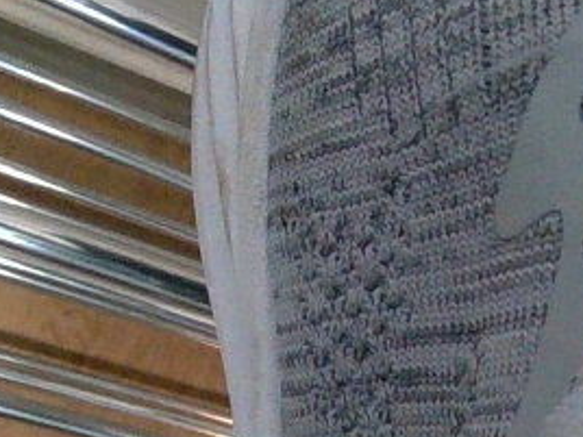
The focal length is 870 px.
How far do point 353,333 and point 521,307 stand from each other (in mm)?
25

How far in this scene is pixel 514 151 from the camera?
95mm

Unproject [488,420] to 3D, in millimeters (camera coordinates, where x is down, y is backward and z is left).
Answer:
(20, -83, -20)

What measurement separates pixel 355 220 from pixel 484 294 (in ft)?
0.075

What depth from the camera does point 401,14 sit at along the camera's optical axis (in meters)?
0.110

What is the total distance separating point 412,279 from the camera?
0.100m

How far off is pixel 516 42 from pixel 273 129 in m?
0.038

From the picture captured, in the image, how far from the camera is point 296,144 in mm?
119

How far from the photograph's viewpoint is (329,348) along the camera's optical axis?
10.8 cm

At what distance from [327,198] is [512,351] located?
3.7cm

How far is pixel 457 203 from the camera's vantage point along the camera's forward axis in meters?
0.098

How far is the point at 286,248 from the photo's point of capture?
117 mm

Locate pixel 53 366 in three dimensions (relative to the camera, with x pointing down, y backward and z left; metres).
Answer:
(0.110, -0.646, 0.174)

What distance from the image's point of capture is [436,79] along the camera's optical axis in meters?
0.105

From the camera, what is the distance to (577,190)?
0.086 meters

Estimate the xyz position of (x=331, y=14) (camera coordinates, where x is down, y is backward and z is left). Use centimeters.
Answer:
(-2.6, -11.8, -0.6)
